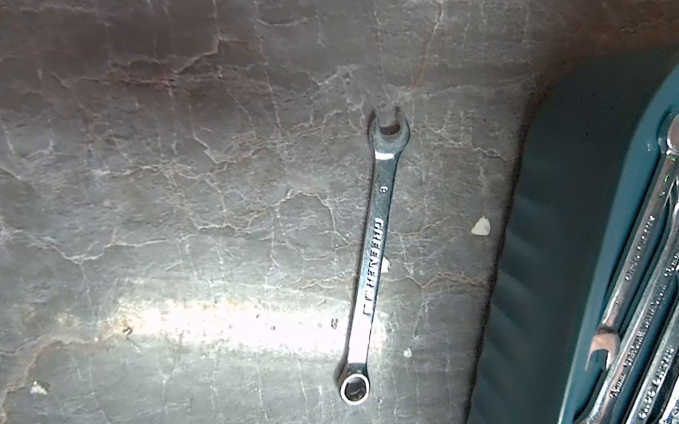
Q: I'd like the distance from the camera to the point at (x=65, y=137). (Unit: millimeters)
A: Roughly 155 millimeters from the viewpoint.
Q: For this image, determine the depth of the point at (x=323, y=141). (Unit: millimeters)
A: The camera is 180 millimeters from the point at (x=323, y=141).
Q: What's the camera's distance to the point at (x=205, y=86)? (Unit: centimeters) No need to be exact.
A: Around 16 centimeters.
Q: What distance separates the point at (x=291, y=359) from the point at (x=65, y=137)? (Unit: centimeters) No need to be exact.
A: roughly 12 centimeters
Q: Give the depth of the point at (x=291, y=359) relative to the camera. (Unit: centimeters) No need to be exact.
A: Roughly 20 centimeters from the viewpoint.
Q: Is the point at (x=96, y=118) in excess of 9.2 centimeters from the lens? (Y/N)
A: Y
